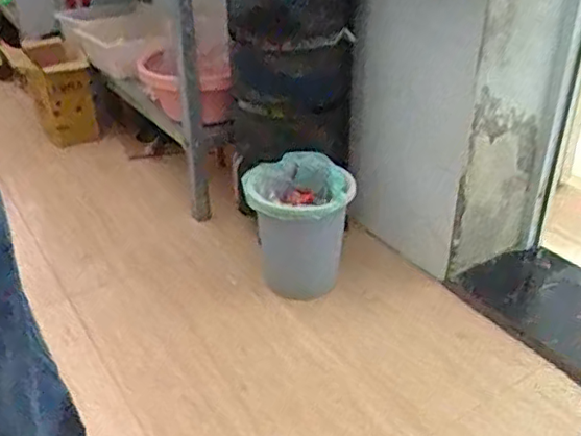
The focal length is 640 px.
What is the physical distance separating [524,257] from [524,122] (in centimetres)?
41.1

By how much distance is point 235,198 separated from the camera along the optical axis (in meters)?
1.643

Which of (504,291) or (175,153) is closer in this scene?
(504,291)

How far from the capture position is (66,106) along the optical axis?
2.128 m

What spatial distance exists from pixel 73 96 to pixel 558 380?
5.459 ft

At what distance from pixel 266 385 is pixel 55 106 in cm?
136.6

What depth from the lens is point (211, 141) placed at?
166.2 centimetres

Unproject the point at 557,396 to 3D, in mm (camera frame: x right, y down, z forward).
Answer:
(495, 332, 1174)

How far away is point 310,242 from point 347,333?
20.5 centimetres

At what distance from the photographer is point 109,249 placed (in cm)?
168.7

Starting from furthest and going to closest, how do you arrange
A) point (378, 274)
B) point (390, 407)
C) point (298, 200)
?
point (378, 274) → point (298, 200) → point (390, 407)

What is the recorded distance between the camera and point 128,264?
1.588 metres

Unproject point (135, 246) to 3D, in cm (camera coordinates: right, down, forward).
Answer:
(-40.7, 7.5, 167.5)

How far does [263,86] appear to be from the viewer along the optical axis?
142.1 centimetres

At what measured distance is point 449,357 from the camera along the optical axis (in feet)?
4.147

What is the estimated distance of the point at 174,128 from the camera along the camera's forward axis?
5.509 feet

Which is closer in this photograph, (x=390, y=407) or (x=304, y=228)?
(x=390, y=407)

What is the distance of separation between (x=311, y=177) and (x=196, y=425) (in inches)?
21.88

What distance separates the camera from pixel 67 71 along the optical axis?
6.949ft

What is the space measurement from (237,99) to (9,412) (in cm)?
105.3

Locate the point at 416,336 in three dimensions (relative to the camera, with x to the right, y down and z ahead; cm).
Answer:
(26.2, 24.6, 131.8)

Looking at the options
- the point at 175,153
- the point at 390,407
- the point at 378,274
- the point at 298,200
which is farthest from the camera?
the point at 175,153
